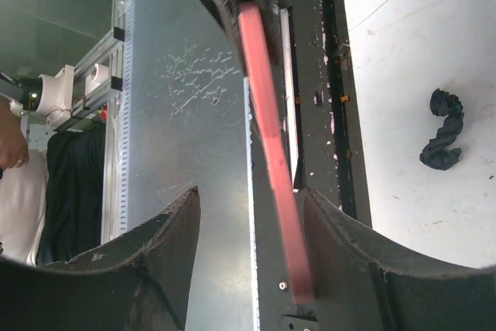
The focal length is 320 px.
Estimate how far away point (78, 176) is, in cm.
92.9
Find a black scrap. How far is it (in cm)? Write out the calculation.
Position in the image: (438, 158)
Edges: (437, 169), (451, 94)
Apparent size = √((451 - 437)² + (169 - 94)²) = 76 px
Actual size ≈ 6.1 cm
Distance from the camera = focal length · actual size / apparent size = 320 · 6.1 / 76 = 25.7 cm
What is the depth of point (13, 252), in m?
0.87
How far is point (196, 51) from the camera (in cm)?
53.1
